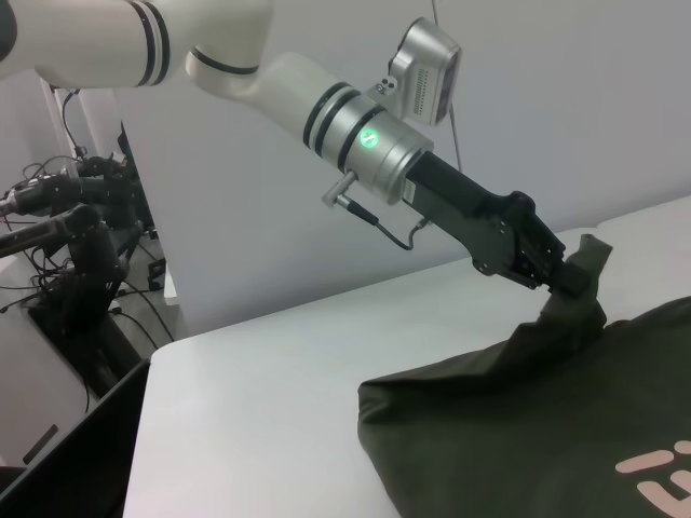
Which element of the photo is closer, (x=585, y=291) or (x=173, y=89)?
(x=585, y=291)

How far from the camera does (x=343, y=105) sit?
20.57 inches

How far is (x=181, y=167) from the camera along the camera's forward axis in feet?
2.561

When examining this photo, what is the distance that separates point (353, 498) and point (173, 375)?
33.6 centimetres

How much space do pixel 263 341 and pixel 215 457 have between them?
8.99 inches

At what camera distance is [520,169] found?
884 millimetres

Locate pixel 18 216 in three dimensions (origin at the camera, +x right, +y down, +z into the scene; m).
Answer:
(-0.786, -0.107, 1.561)

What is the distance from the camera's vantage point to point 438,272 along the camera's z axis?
849 millimetres

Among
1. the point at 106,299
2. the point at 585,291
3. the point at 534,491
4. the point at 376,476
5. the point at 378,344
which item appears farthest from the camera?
the point at 106,299

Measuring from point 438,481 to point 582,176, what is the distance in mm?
610

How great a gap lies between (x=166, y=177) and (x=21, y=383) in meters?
1.059

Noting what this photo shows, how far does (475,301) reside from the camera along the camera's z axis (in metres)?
0.718

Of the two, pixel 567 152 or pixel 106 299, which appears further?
pixel 106 299

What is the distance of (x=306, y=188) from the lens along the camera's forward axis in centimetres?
82.9

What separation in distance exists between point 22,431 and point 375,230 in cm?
118.3

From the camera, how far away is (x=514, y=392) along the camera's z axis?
503mm

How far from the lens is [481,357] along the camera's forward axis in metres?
0.570

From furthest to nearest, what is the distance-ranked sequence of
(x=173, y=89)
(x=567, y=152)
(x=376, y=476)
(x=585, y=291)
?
(x=567, y=152)
(x=173, y=89)
(x=585, y=291)
(x=376, y=476)

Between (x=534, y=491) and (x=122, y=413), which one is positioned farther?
(x=122, y=413)

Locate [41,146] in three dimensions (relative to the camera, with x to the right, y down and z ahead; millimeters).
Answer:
(-1317, -491, 2804)

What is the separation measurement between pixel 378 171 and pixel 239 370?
0.921ft

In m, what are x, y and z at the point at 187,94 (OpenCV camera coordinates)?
(-0.192, -0.195, 0.768)

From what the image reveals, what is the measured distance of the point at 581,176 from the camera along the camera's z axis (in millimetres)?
903
